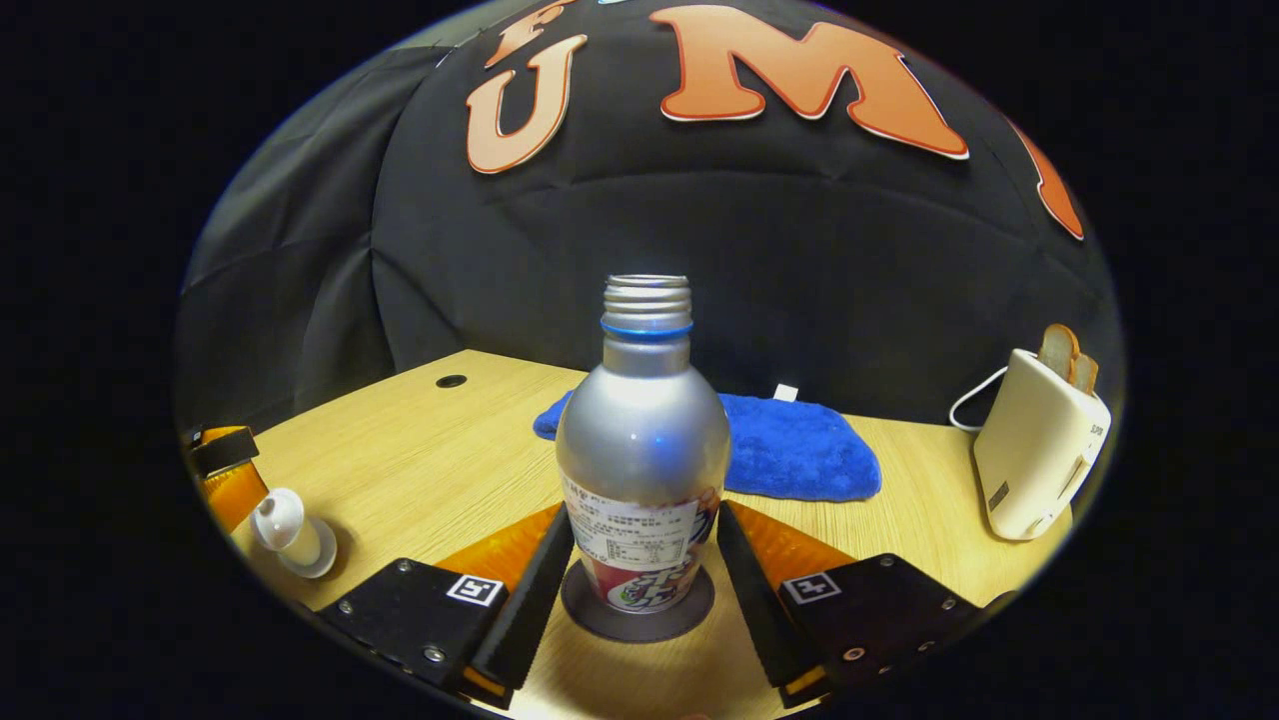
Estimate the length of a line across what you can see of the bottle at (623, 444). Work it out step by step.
Real size ≈ 5.2 cm
Opposite edges: (557, 444), (729, 444)
Size in pixels = 729 − 557 = 172 px
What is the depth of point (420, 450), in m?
0.26
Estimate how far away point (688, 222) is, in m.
0.31
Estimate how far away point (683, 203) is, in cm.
29.8
